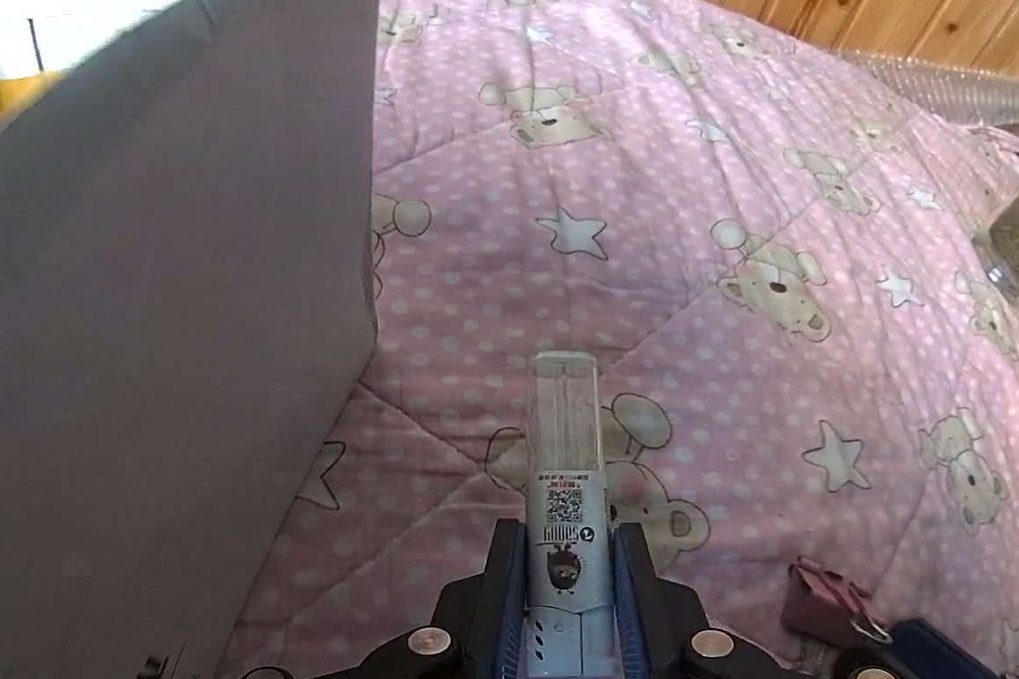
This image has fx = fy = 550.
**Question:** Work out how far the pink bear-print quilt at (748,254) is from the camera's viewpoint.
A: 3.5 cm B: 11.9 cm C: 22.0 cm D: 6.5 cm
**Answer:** C

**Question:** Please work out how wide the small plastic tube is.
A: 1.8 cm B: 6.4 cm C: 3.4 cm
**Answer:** A

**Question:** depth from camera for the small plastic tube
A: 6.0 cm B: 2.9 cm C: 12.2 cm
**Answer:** C

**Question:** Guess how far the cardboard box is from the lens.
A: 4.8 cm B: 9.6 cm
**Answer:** A

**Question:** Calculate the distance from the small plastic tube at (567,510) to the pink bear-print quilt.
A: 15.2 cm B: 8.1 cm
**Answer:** A

